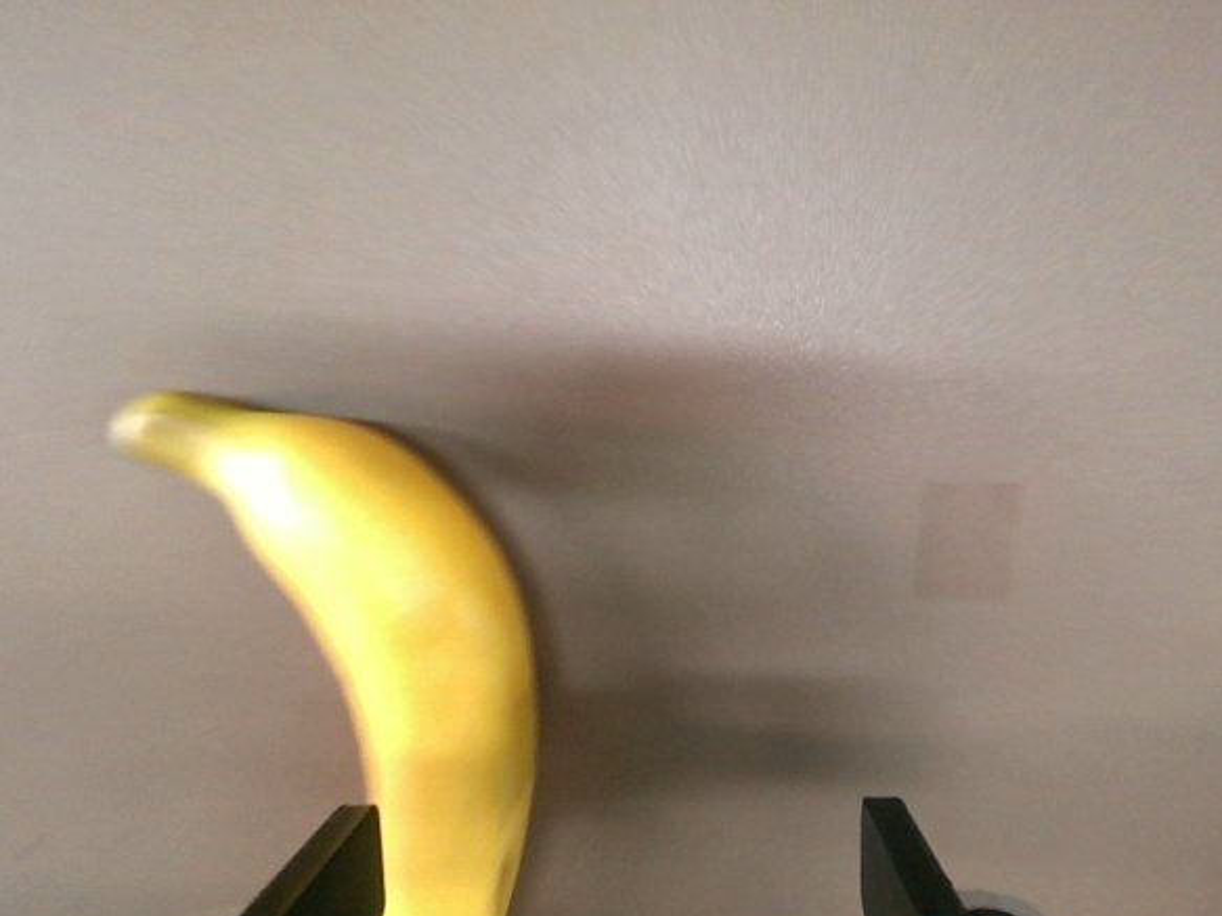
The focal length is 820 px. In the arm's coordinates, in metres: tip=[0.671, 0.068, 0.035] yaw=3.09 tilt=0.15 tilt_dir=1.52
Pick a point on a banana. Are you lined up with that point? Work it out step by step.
Banana: pixel (409, 650)
Spot straight below the gripper: (636, 719)
Gap right in the picture ~ -0.044 m
Gap up in the picture ~ 0.034 m
Picture right, in the arm's axes = (cos(yaw), sin(yaw)) = (cos(3.09), sin(3.09)) = (-0.999, 0.052)
Picture up, in the arm's axes = (-sin(yaw), cos(yaw)) = (-0.052, -0.999)
Move = gap right * picture right + gap up * picture up = -0.044 * (-0.999, 0.052) + 0.034 * (-0.052, -0.999) = (0.042, -0.036) m
New position = tip + move = (0.671, 0.068) + (0.042, -0.036) = (0.713, 0.032) m
Distance to move = sqrt(0.042**2 + (-0.036)**2) = 0.055 m
Lined up (within 0.02 m)? 0.055 >= 0.02, so no
